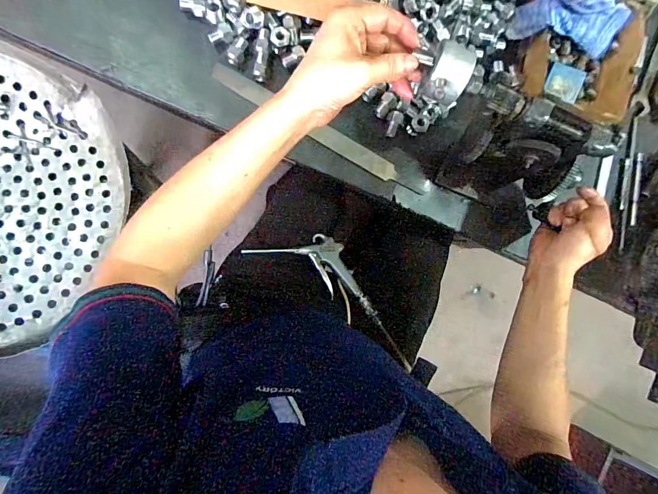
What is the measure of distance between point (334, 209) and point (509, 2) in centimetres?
37.9

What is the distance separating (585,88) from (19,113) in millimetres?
757

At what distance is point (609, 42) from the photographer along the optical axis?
490mm

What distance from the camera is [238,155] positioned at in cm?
30.9

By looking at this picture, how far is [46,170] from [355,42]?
43.0cm

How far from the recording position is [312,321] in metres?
0.58

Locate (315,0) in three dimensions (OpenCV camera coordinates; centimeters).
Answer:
(-1.5, -26.6, 39.6)

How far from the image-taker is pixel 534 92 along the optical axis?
0.49 metres

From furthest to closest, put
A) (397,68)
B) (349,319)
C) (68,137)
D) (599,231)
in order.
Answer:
(349,319)
(68,137)
(599,231)
(397,68)

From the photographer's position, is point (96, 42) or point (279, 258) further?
point (279, 258)

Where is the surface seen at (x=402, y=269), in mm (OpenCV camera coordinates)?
(126, 39, 627)

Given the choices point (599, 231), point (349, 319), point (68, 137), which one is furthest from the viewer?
point (349, 319)

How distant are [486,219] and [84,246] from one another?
1.758 ft

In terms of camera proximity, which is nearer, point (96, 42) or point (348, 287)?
point (96, 42)

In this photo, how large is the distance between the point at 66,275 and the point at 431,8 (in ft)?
1.87

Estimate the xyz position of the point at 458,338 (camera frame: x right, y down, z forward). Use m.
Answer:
(0.414, 0.293, 1.171)

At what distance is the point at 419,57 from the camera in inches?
12.20

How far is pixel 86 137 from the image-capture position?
0.47m

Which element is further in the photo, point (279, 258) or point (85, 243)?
point (279, 258)

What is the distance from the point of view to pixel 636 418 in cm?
148.6

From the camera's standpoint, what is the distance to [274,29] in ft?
1.42

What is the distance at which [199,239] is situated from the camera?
1.086ft

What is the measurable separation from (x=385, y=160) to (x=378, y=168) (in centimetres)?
1.4
